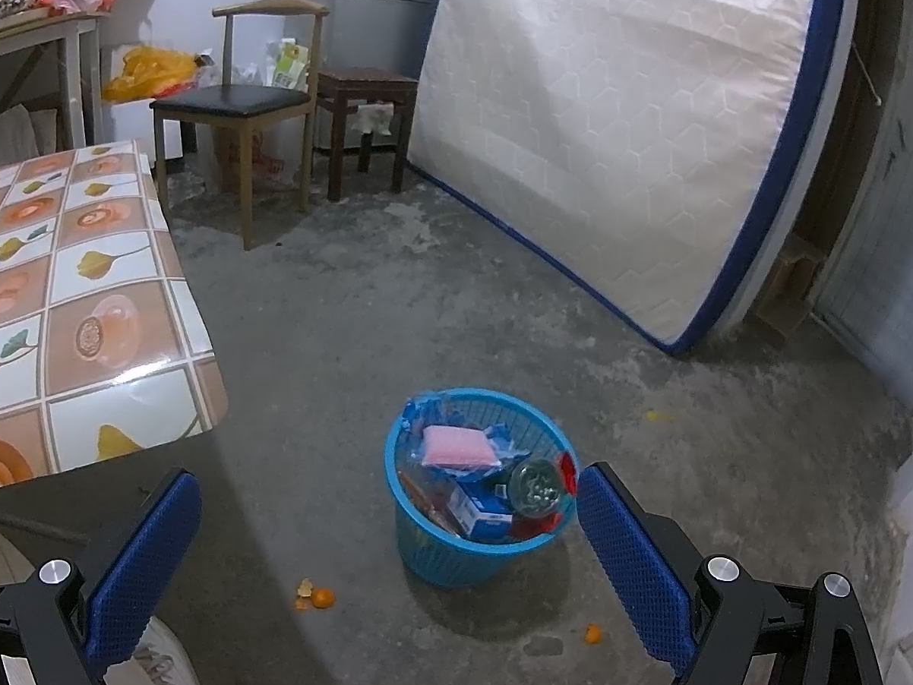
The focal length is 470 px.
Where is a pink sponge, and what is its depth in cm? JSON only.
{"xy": [459, 447], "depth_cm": 51.5}
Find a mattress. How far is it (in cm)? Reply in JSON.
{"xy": [630, 74], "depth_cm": 97.9}
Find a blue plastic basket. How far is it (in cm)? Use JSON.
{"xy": [478, 552], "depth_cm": 43.7}
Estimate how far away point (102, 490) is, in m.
0.616
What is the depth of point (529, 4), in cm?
117.7
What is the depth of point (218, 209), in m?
1.421
